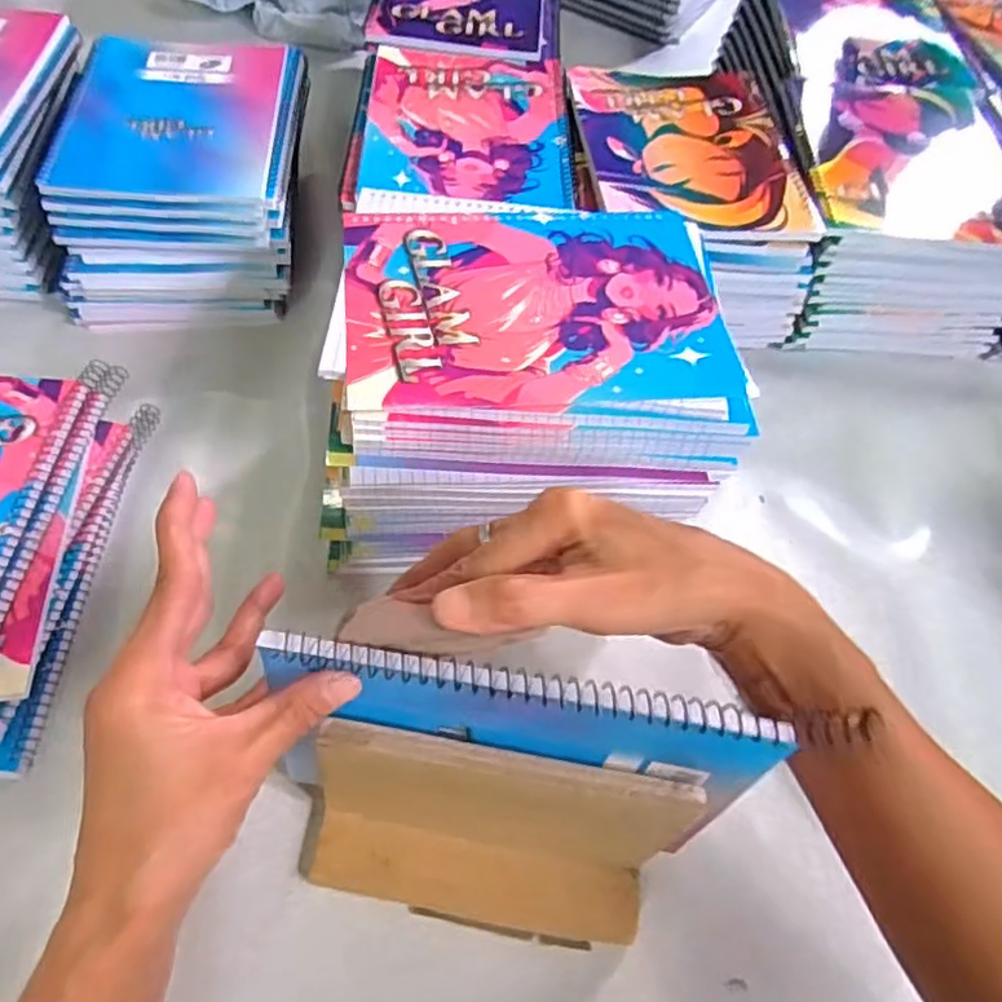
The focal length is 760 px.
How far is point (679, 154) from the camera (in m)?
0.557
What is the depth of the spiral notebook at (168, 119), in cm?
55.6
